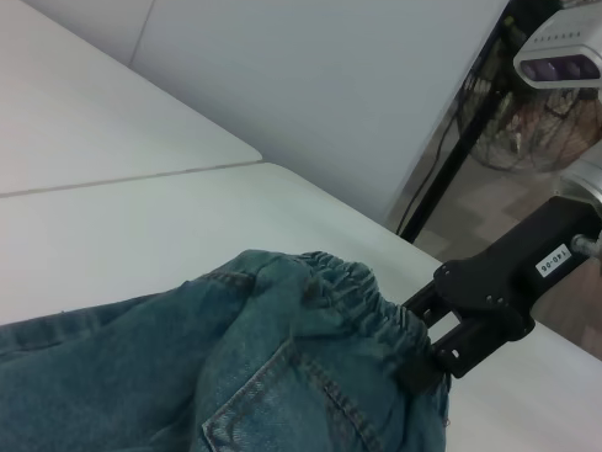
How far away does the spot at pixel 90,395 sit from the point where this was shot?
33.2 cm
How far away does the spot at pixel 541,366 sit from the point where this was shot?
66.4 cm
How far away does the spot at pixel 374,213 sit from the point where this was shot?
86.5 cm
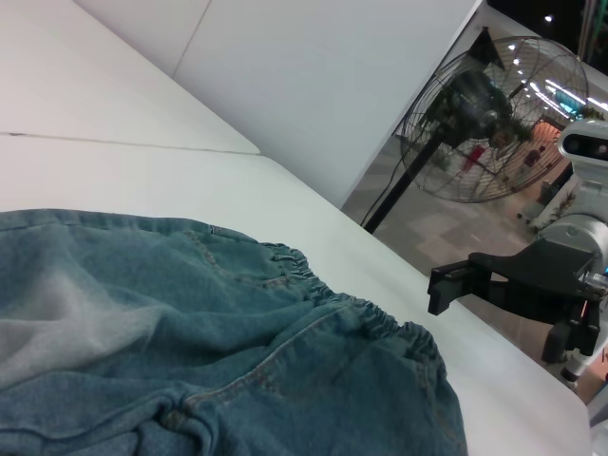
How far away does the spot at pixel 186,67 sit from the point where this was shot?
100.6 cm
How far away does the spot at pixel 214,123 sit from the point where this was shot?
91.6 cm
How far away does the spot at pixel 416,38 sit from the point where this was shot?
86.6 cm
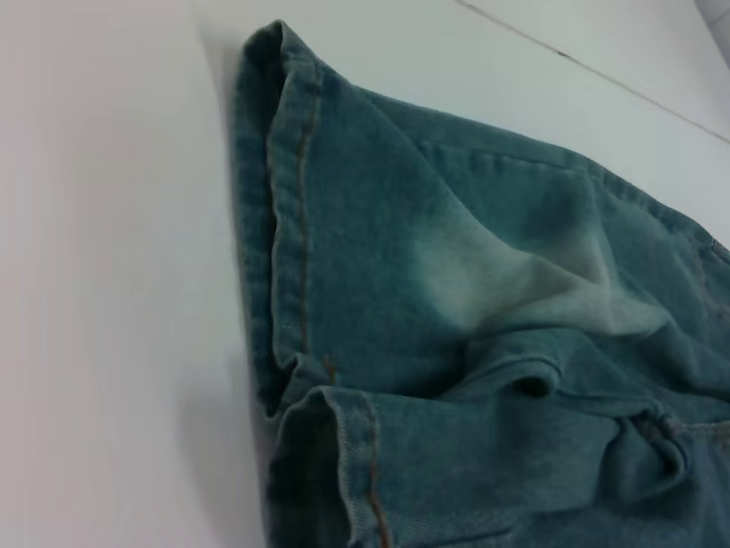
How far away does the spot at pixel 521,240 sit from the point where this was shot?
38.0 cm
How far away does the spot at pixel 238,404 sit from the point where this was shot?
23.0 cm
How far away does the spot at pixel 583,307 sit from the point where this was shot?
33.4 cm
